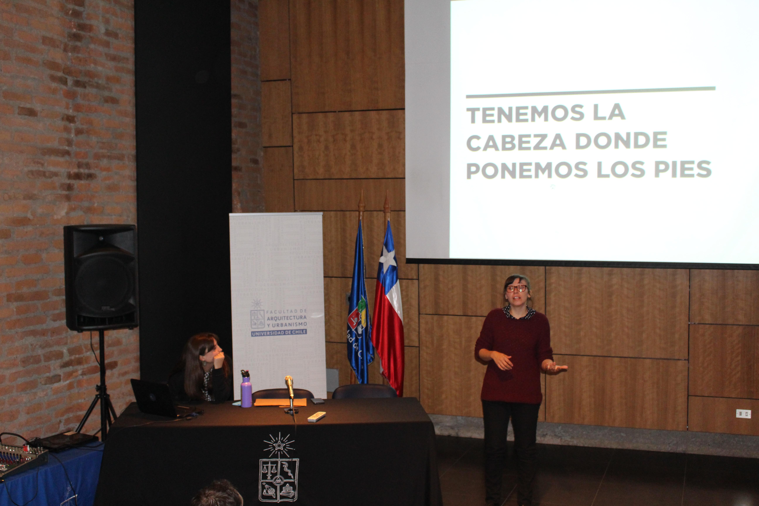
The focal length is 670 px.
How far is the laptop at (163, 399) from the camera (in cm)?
369.3
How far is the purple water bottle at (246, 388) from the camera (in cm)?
388.5
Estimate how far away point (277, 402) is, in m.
3.959
